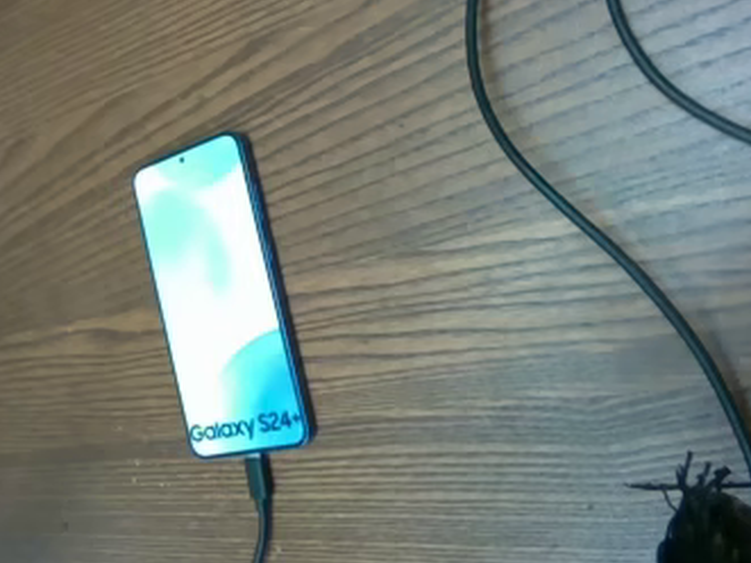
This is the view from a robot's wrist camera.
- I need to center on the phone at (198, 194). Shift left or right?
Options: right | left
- left
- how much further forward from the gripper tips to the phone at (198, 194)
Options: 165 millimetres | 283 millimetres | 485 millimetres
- 283 millimetres
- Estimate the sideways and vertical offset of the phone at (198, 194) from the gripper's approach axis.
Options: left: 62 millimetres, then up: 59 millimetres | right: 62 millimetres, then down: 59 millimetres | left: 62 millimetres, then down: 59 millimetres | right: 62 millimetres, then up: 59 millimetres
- left: 62 millimetres, then down: 59 millimetres
